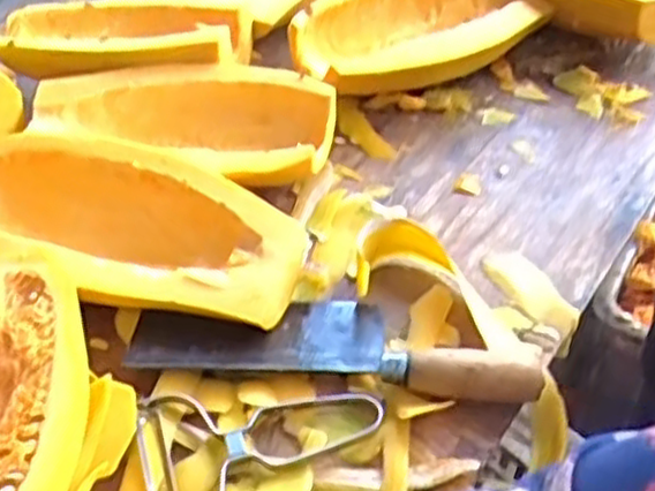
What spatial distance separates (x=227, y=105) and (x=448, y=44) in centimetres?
23.2

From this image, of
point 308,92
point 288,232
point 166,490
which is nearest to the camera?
point 166,490

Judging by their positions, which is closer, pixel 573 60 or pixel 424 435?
pixel 424 435

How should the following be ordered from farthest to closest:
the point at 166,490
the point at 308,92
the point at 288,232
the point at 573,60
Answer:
the point at 573,60 → the point at 308,92 → the point at 288,232 → the point at 166,490

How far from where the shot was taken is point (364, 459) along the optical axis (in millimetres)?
501

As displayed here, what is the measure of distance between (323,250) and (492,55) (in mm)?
299

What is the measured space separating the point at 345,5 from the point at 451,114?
0.470ft

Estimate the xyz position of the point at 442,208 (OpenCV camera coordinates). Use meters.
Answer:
(0.092, -0.030, 0.662)

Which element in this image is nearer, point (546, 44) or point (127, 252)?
point (127, 252)

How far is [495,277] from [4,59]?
47.7 centimetres

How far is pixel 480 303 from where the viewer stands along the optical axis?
1.865 feet

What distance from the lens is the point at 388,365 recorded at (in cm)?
52.2

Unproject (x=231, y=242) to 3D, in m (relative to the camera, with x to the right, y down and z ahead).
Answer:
(-0.068, -0.002, 0.578)

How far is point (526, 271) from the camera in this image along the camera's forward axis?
0.605 meters

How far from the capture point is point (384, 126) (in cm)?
75.1

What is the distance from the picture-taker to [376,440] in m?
0.504

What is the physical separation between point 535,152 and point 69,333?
1.401ft

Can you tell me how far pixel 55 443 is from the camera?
0.448 metres

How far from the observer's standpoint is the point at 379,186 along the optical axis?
68.6 cm

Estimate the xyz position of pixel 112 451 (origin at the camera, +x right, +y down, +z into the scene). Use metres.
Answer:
(-0.126, 0.120, 0.478)

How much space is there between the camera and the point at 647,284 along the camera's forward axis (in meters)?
0.754

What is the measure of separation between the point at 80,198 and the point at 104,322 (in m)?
0.098

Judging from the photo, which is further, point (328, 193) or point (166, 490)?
point (328, 193)
